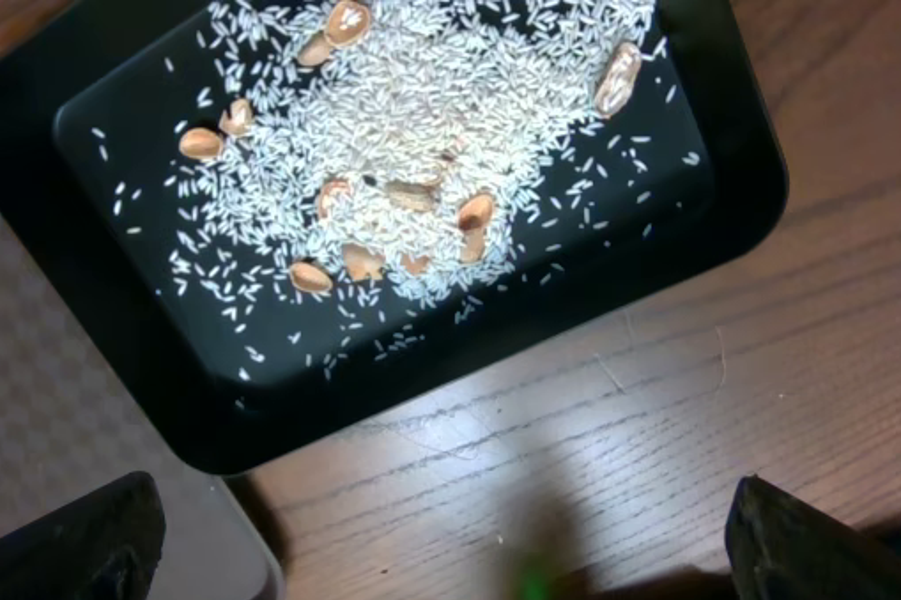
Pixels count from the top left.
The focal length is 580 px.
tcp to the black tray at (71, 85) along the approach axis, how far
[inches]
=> roughly 7.2 in
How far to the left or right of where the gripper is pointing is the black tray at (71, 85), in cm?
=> 15.4 cm left
